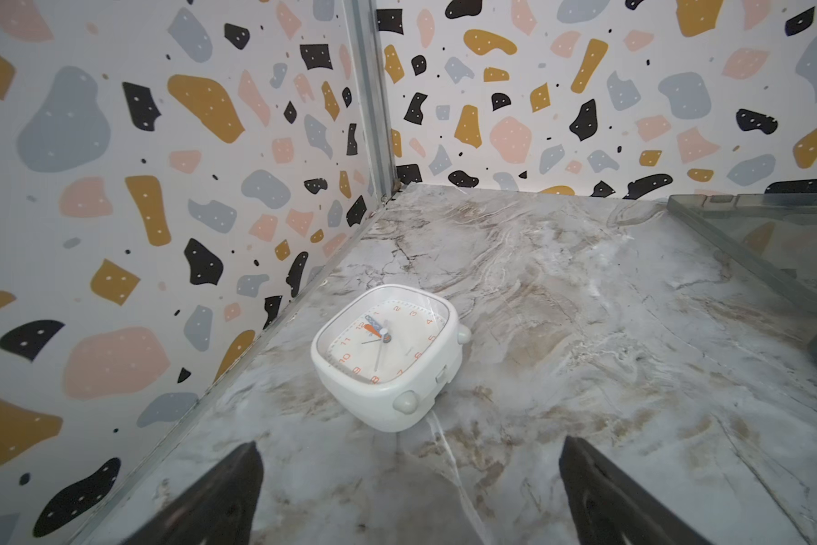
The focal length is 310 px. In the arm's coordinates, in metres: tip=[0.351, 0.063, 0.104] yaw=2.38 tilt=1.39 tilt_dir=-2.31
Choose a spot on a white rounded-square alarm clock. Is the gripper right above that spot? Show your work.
White rounded-square alarm clock: pixel (387, 353)
Going straight down, the gripper lands: below the image
Error right in the image: about -0.021 m
Error up in the image: about 0.096 m
Image right, in the arm's axes = (cos(yaw), sin(yaw)) = (cos(2.38), sin(2.38)) = (-0.724, 0.690)
Image up, in the arm's axes = (-sin(yaw), cos(yaw)) = (-0.690, -0.724)
Move = error right * image right + error up * image up = -0.021 * (-0.724, 0.690) + 0.096 * (-0.690, -0.724) = (-0.051, -0.084) m
Goal = tip + move = (0.351, 0.063) + (-0.051, -0.084) = (0.300, -0.021) m
Length of the move = sqrt((-0.051)^2 + (-0.084)^2) = 0.098 m
Lined up (within 0.02 m)? 0.098 >= 0.02, so no
